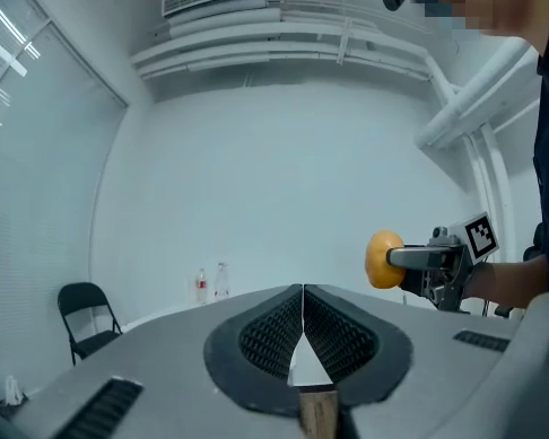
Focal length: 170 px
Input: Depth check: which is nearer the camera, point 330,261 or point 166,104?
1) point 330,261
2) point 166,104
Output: 1
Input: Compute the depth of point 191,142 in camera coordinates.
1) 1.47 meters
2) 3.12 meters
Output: 1
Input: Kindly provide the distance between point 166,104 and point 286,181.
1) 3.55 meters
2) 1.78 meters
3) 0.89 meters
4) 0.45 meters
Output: 2
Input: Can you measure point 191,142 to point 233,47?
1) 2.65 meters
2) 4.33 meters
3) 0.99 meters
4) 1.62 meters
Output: 3
